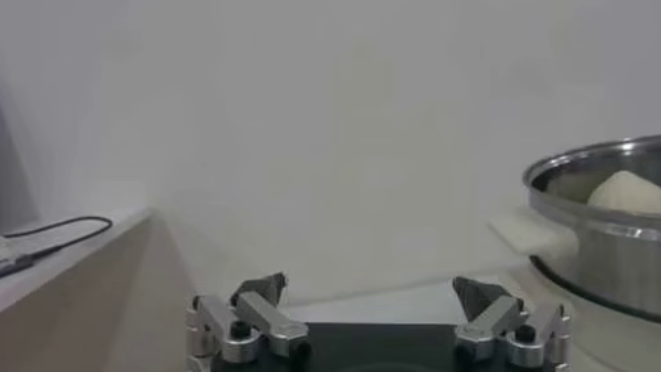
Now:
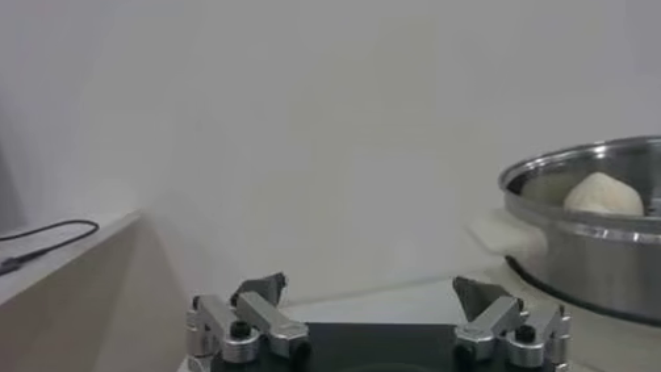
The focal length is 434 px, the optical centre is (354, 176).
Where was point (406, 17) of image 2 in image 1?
[422, 12]
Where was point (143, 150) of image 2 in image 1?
[155, 146]
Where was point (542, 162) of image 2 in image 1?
[566, 159]
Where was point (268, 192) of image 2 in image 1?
[281, 189]
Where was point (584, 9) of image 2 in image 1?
[604, 3]
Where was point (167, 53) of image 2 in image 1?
[179, 48]
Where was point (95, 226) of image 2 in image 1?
[108, 223]
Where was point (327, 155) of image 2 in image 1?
[341, 152]
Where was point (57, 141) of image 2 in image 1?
[69, 137]
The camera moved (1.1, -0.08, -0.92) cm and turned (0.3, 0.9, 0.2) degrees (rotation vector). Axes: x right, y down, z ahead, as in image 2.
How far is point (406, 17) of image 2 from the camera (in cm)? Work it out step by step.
In image 1: (422, 12)
Lens distortion: small
Without the rotation = (422, 12) rotated by (-0.3, -0.9, -0.2) degrees = (414, 15)
Parallax in x = 414 − 406 = 8 px, too small to triangulate
Depth by eye ≈ 64.4 cm
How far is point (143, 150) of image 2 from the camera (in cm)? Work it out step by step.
In image 1: (155, 146)
Lens distortion: small
Without the rotation = (155, 146) rotated by (-0.3, -0.9, -0.2) degrees = (147, 149)
Parallax in x = 147 − 143 = 4 px, too small to triangulate
Depth by eye ≈ 68.0 cm
